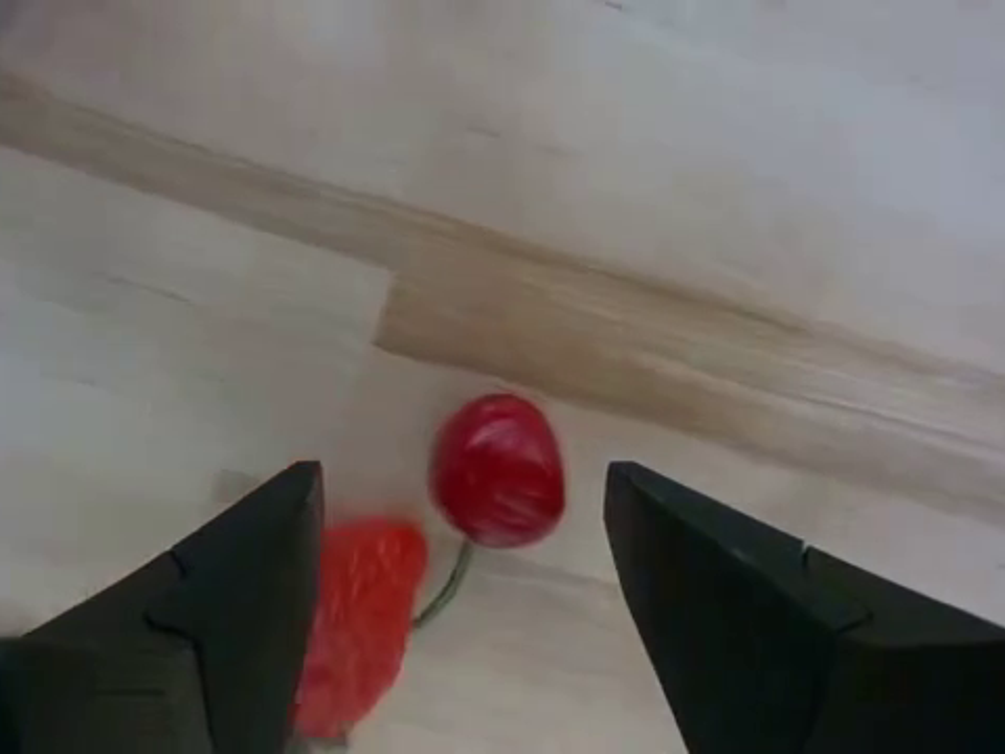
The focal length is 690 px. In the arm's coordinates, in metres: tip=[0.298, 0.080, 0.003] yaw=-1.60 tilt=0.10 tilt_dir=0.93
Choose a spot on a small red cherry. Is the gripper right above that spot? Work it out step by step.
Small red cherry: at (499, 466)
Where the gripper would land: (486, 493)
Offset right in the picture ≈ 0.002 m
Offset up in the picture ≈ 0.005 m
Picture right, in the arm's axes = (cos(yaw), sin(yaw)) = (cos(-1.60), sin(-1.60)) = (-0.029, -1.000)
Picture up, in the arm's axes = (-sin(yaw), cos(yaw)) = (1.000, -0.029)
Move = offset right × picture right + offset up × picture up = 0.002 × (-0.029, -1.000) + 0.005 × (1.000, -0.029) = (0.005, -0.002) m
Goal = tip + move = (0.298, 0.080) + (0.005, -0.002) = (0.303, 0.078) m
Length of the move = √(0.005² + (-0.002)²) = 0.005 m
Lined up (within 0.02 m)? 0.005 < 0.02, so yes
